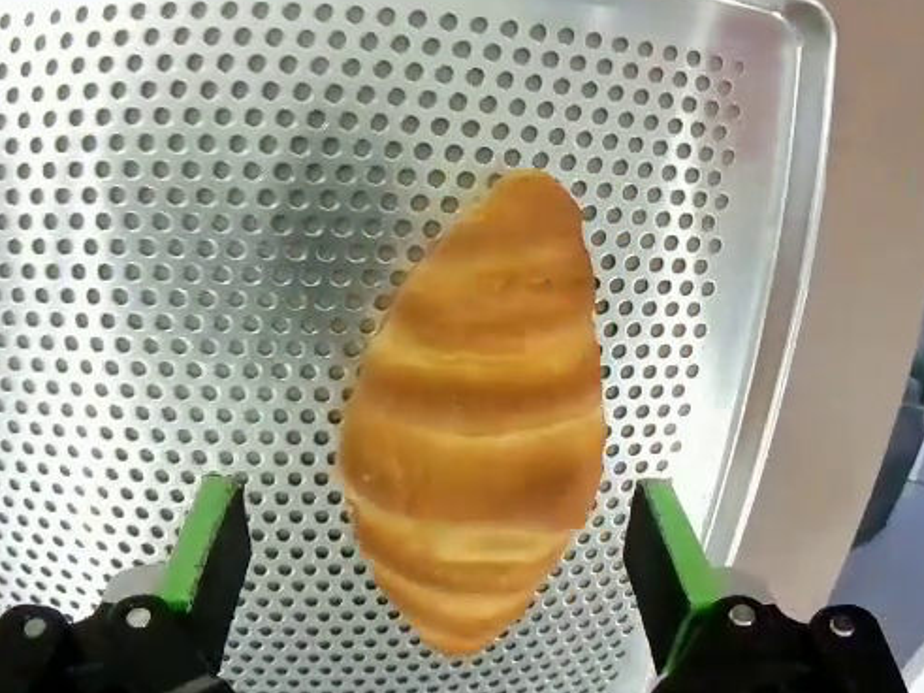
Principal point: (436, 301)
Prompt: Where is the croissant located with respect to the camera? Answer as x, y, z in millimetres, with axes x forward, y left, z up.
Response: (155, -9, -29)

